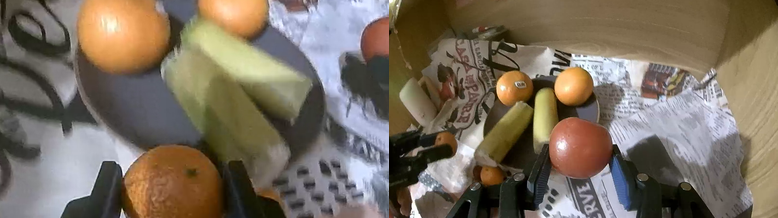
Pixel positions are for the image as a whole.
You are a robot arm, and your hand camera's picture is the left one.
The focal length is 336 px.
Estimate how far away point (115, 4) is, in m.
0.21
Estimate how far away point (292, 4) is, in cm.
40.0
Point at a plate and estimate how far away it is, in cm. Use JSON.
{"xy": [120, 110], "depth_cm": 21.5}
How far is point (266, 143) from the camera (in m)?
0.16
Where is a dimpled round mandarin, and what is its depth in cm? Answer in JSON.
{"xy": [174, 196], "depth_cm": 10.0}
